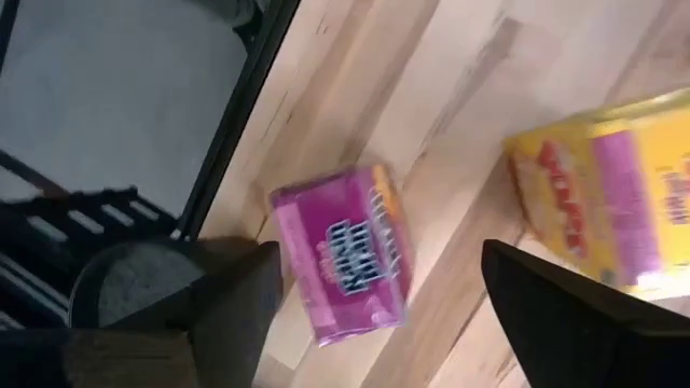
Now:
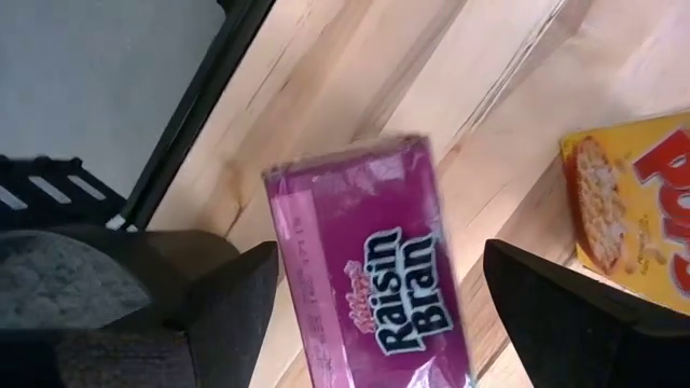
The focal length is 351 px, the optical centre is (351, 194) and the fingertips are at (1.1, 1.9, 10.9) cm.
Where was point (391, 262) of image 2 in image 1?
[344, 239]
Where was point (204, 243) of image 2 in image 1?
[237, 244]
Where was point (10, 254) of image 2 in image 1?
[115, 261]
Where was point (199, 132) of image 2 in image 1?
[228, 162]
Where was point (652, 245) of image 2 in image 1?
[551, 216]
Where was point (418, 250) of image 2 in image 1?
[359, 231]
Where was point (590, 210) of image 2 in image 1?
[526, 194]
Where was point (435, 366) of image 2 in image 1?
[375, 299]
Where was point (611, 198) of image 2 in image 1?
[532, 185]
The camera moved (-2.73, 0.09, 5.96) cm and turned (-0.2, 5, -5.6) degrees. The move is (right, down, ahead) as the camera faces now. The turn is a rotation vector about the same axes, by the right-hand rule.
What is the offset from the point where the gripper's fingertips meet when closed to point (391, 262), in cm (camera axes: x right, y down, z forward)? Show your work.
In image 1: (344, 239)
Lens distortion: small
Corrected for the turn = (344, 239) rotated by (0.2, -5, 5.6) degrees = (309, 236)
Parallax in x = 309 - 391 = -82 px
Pixels from centre = 309 - 351 = -42 px
Depth = (focal length * move right - pixels from centre * move ahead) / parallax = (351 * (-2.73) - (-42) * 5.96) / (-82) = (-958.23 - (-250.32)) / (-82) = -707.91 / (-82) = 8.6 cm
Right of the camera = (x - centre x) * depth / focal length = (391 - 351) * 8.6 / 351 = 1.0 cm
Down from the camera = (y - centre y) * depth / focal length = (262 - 194) * 8.6 / 351 = 1.7 cm
From the fingertips = (right, down, depth) - fingertips = (1.0, 1.7, 8.6) - (1.1, 1.9, 10.9) = (-0.1, -0.2, -2.3) cm
If I closed now, would that point be between the fingertips? yes
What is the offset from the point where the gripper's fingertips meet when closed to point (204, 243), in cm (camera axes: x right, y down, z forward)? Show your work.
In image 1: (237, 244)
Lens distortion: small, but there's too little parallax to triangulate reliably
Estimated depth: about 19.6 cm
Right of the camera = (x - centre x) * depth / focal length = (204 - 351) * 19.6 / 351 = -8.2 cm
Down from the camera = (y - centre y) * depth / focal length = (243 - 194) * 19.6 / 351 = 2.7 cm
From the fingertips = (right, down, depth) - fingertips = (-8.2, 2.7, 19.6) - (1.1, 1.9, 10.9) = (-9.3, 0.8, 8.7) cm
If I closed now, would that point be between the fingertips? no
